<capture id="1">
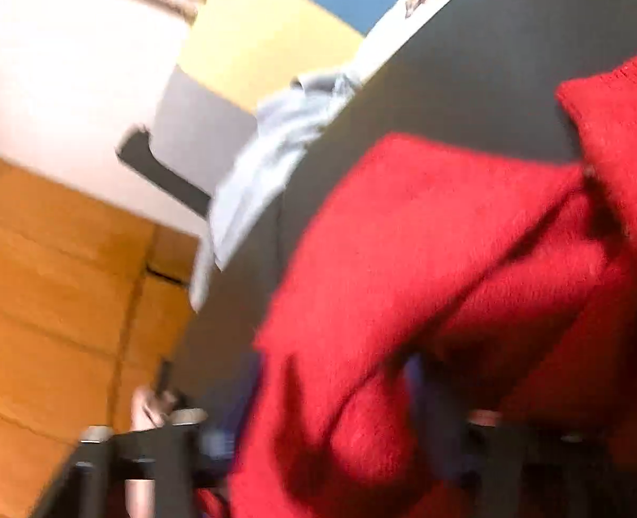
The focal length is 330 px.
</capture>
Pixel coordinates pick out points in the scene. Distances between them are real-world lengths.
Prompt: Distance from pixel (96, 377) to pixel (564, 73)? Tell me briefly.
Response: Straight line: 1380 millimetres.

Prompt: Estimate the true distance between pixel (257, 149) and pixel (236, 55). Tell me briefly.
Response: It comes to 302 millimetres.

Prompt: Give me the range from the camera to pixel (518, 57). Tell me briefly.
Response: Around 162 millimetres.

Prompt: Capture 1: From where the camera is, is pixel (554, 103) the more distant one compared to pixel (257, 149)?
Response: no

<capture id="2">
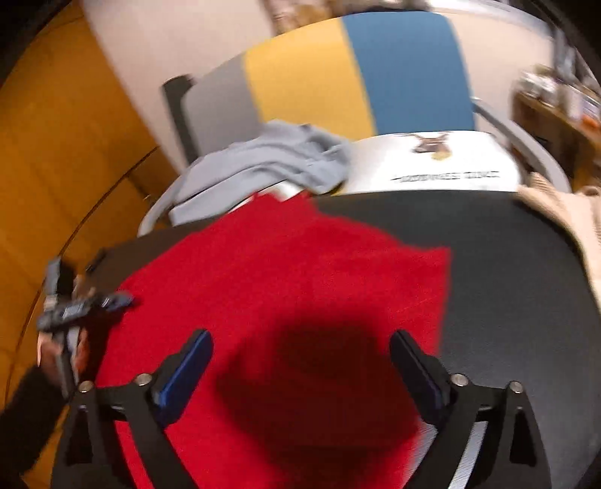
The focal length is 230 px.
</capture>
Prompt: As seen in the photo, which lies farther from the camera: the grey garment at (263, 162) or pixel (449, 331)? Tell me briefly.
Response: The farther one is the grey garment at (263, 162).

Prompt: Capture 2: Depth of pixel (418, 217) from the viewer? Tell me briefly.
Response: Roughly 254 millimetres.

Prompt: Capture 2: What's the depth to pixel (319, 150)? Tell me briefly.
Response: Somewhere near 652 millimetres.

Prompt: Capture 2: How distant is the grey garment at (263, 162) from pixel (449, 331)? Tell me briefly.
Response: Just about 620 millimetres.

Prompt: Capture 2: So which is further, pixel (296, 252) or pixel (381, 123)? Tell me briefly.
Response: Pixel (381, 123) is deeper.

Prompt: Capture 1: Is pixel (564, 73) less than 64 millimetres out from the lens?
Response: no

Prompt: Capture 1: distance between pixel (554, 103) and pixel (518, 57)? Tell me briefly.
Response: The distance is about 60 millimetres.

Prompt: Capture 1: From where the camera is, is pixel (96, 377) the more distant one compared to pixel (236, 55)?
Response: yes

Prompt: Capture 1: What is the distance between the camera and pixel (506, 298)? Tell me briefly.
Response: I'd estimate 89 millimetres.

